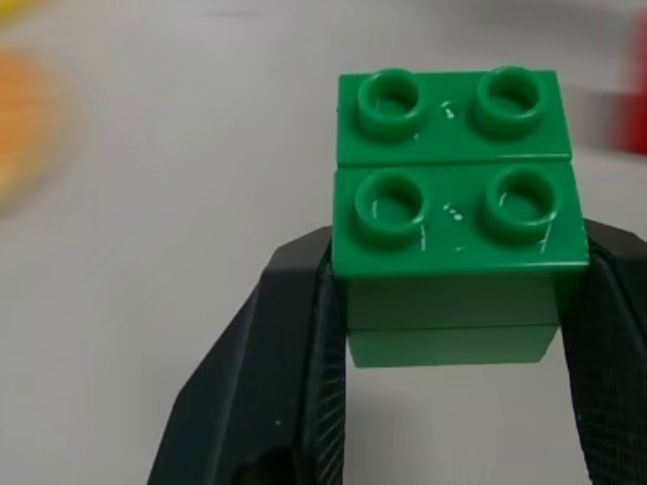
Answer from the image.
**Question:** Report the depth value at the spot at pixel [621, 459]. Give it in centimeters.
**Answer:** 6.8 cm.

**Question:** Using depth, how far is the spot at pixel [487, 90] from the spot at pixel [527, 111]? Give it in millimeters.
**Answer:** 7 mm.

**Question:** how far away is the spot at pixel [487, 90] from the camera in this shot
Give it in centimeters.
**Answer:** 8.7 cm.

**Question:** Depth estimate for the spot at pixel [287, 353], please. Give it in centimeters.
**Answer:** 6.7 cm.

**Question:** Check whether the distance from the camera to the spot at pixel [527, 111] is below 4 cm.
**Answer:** Nope.

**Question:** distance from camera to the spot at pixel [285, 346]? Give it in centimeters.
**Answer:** 6.8 cm.

